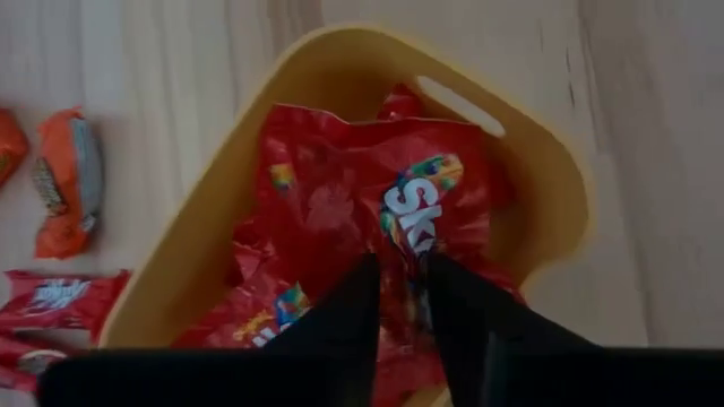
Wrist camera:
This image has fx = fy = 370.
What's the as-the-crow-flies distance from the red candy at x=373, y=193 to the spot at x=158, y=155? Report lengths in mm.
It comes to 144 mm.
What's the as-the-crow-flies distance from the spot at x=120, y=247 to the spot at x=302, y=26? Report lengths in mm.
It comes to 149 mm.
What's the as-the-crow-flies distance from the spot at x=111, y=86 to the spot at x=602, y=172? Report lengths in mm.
It comes to 247 mm.
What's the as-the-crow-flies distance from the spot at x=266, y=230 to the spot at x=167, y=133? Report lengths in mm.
It comes to 118 mm.
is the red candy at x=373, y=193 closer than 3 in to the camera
No.
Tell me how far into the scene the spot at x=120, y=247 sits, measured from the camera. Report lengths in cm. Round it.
The camera is 19 cm from the spot at x=120, y=247.
